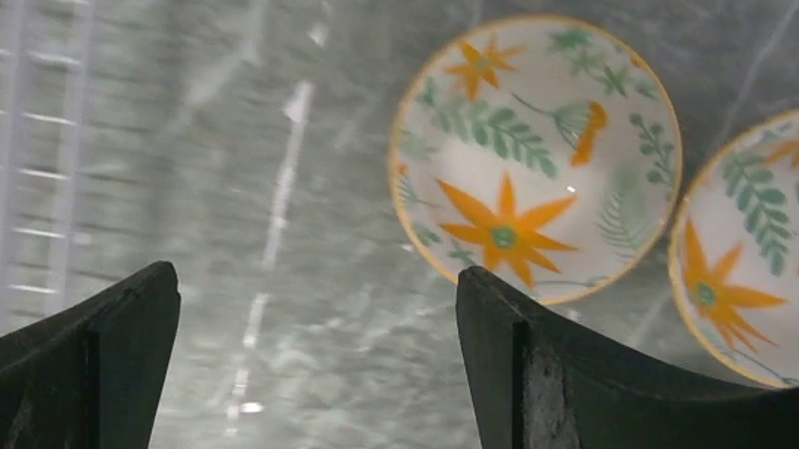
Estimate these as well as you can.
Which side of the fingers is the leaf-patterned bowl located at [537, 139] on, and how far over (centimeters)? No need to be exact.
10 cm to the right
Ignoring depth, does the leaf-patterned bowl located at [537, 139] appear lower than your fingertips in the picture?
No
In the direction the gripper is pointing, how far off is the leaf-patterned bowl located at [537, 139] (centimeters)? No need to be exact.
About 13 cm
